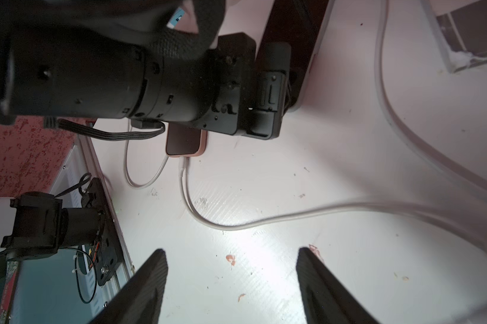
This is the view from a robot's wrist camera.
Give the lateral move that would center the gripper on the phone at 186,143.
2.6 in to the left
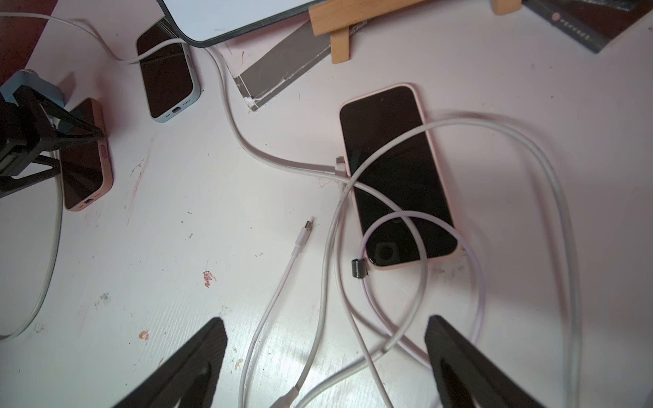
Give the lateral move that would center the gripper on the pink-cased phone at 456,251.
4.0 in to the right
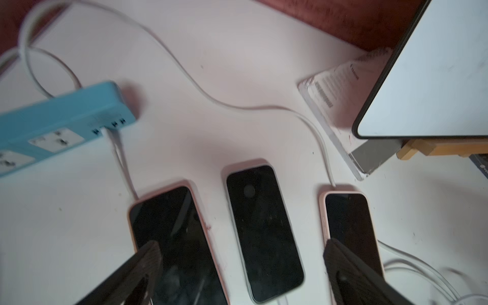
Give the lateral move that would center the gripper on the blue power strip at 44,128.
7.8 in to the left
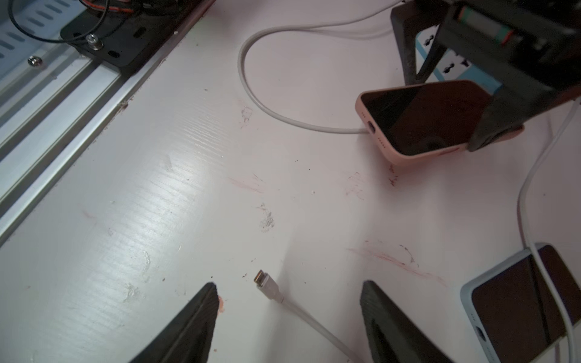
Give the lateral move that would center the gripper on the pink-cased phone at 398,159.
3.2 in to the right
